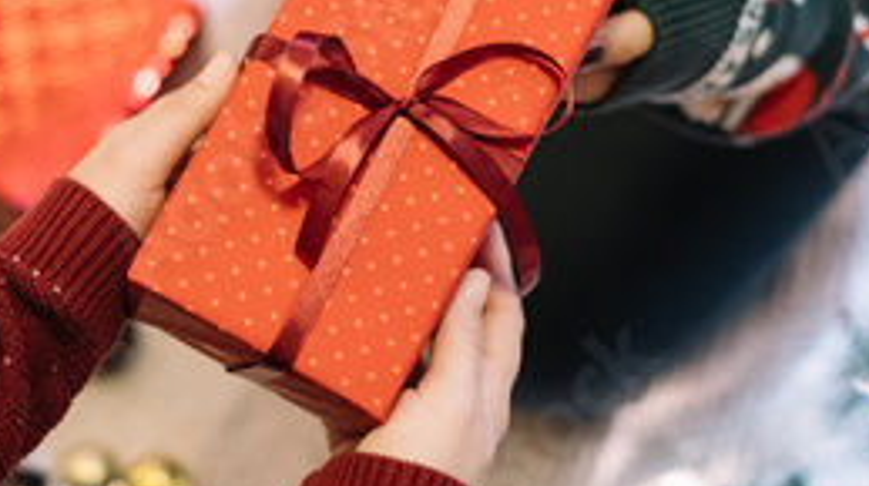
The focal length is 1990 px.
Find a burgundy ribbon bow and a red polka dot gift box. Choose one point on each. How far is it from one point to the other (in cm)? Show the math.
Burgundy ribbon bow: pixel (380, 115), depth: about 74.1 cm
Red polka dot gift box: pixel (387, 108), depth: about 74.4 cm
Gap in the image plane: about 0.4 cm
Depth gap = 74.4 - 74.1 = 0.3 cm
Distance = sqrt(gap in the image plane^2 + depth gap^2) = sqrt(0.4^2 + 0.3^2) = 0.5 cm
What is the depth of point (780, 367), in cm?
105.0
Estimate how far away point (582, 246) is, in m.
0.991
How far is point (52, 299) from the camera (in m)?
0.749
